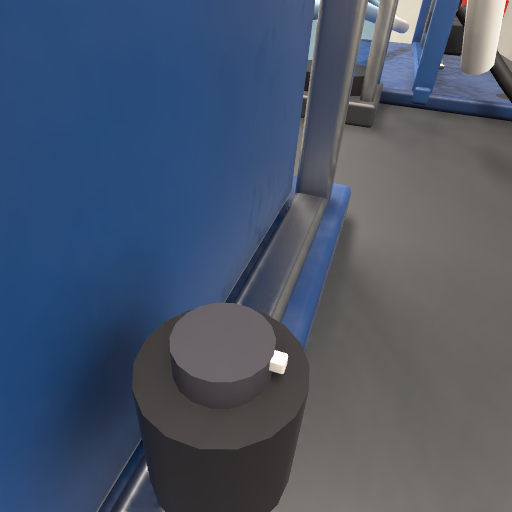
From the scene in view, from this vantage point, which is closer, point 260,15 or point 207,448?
point 207,448

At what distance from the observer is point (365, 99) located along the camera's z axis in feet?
3.329

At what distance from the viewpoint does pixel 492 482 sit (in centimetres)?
29.1

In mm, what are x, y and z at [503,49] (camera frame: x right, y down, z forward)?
(2718, -2268, 4251)

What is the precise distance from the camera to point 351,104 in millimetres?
1008

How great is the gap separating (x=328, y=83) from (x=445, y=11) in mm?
916

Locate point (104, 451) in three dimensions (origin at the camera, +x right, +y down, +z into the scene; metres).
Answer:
(-0.075, 0.097, 0.192)

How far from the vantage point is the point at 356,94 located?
1.065 meters

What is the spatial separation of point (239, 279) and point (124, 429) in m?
0.203

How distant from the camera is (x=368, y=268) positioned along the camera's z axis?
50.6 centimetres

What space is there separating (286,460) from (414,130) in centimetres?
106.3

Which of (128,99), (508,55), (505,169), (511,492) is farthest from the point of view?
(508,55)

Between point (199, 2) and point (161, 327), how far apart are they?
150 mm

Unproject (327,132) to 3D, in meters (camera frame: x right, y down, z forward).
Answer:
(0.090, -0.155, 0.485)

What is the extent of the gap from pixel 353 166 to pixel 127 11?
71.4cm

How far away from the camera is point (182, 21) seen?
17.0 cm

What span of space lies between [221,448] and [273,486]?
0.163 ft

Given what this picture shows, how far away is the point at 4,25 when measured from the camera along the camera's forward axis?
95mm

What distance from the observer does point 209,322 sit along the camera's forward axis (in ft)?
0.499

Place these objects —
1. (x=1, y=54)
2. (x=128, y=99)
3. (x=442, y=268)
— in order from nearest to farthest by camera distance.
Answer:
(x=1, y=54) < (x=128, y=99) < (x=442, y=268)

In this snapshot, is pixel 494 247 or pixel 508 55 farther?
pixel 508 55

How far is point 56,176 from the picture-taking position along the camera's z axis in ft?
0.399

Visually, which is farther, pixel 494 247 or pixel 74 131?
pixel 494 247
